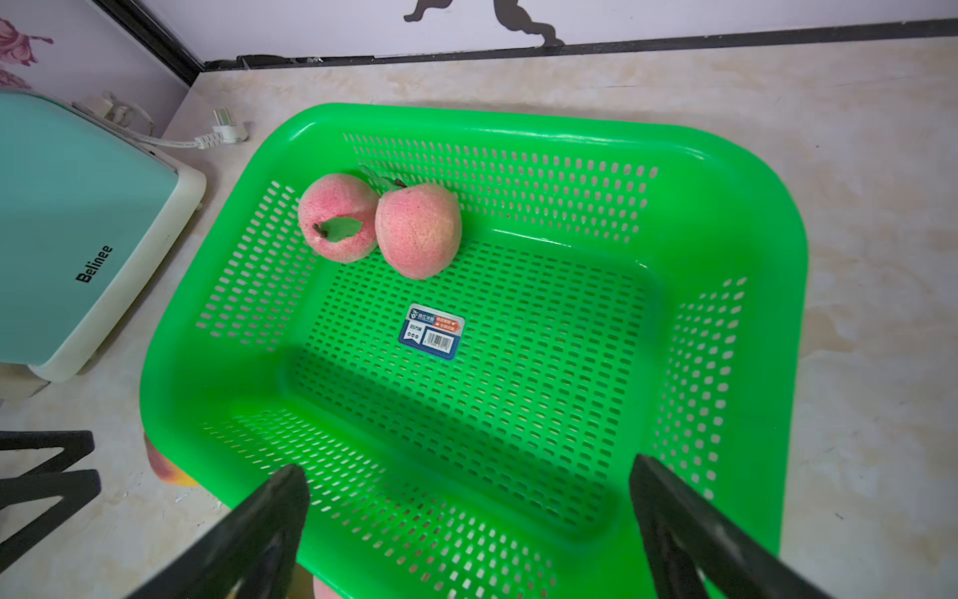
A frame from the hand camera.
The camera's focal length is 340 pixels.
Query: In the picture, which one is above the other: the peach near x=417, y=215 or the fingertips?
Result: The peach near x=417, y=215
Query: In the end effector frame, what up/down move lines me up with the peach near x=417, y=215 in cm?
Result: Up: 2 centimeters
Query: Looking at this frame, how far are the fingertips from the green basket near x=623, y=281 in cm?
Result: Roughly 22 centimeters
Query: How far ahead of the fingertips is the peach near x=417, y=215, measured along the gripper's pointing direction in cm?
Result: Roughly 19 centimeters
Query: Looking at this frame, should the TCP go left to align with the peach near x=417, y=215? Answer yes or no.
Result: Yes
